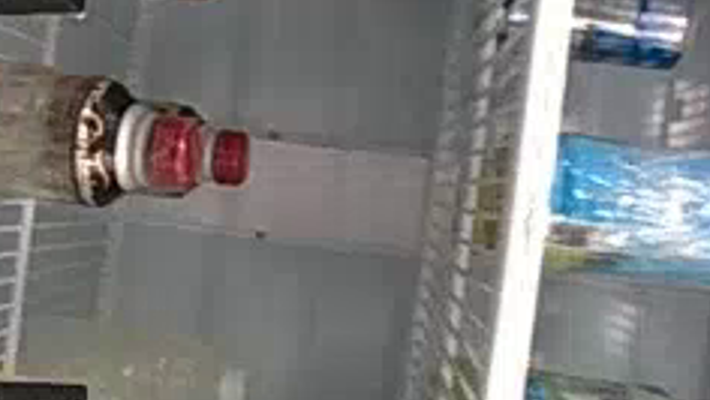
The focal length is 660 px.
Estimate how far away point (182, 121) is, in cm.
32.2
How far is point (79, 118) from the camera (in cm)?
30.1
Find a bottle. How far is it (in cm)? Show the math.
Location: (25, 130)
Edge pixels: (75, 204), (87, 78)
Size in the image = sqrt((87 - 75)^2 + (204 - 78)^2) = 127 px
Real size ≈ 6.1 cm
Depth = focal length * real size / size in the image = 660 * 6.1 / 127 = 31.7 cm
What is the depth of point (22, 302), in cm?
43.3
